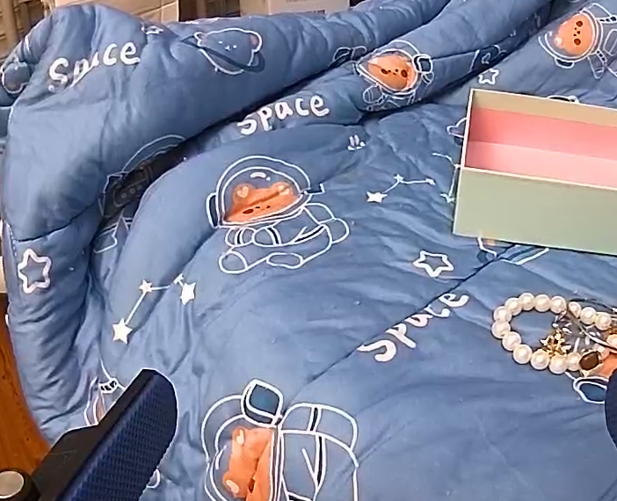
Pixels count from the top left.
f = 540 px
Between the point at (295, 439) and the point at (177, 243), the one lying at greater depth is the point at (177, 243).
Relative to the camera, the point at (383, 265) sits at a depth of 30.8cm.
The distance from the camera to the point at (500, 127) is 43.0cm.
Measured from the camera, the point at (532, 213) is 31.0cm away.
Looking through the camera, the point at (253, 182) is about 35.7cm away.
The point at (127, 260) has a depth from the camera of 32.6cm.
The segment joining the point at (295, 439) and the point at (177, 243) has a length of 15.2cm.
